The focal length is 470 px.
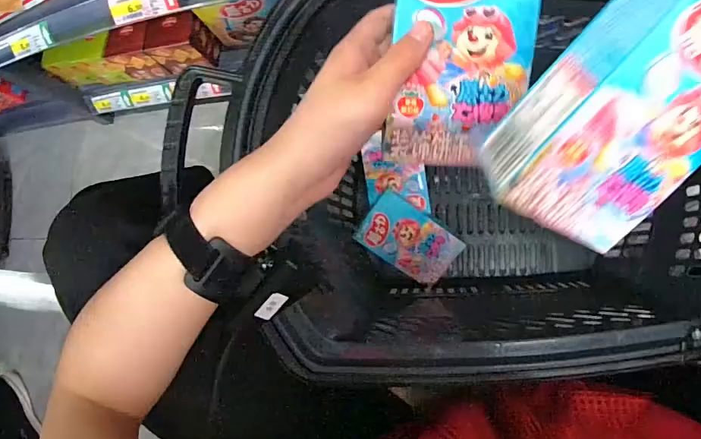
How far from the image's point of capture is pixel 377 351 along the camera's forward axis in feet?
1.23

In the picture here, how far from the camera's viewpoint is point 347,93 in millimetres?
241

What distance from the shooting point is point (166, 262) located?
248 millimetres

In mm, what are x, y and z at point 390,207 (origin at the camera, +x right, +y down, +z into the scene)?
(55, -17, 632)

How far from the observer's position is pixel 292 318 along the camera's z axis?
1.342 feet

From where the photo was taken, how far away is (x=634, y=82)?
0.15m

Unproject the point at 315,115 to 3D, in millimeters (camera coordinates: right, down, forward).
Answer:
(-19, -54, 242)

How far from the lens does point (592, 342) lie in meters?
0.35

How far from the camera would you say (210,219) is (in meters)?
0.25

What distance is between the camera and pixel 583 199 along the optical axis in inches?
7.45

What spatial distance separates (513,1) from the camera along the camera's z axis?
0.783 ft

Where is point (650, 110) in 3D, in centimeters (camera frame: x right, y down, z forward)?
(12.0, -4.4, 15.7)
